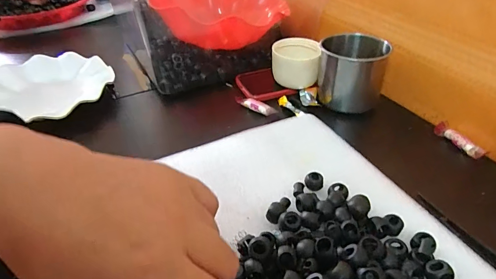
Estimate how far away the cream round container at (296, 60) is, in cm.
48.1
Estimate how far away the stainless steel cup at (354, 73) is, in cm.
43.8
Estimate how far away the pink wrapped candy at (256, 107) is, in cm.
45.0
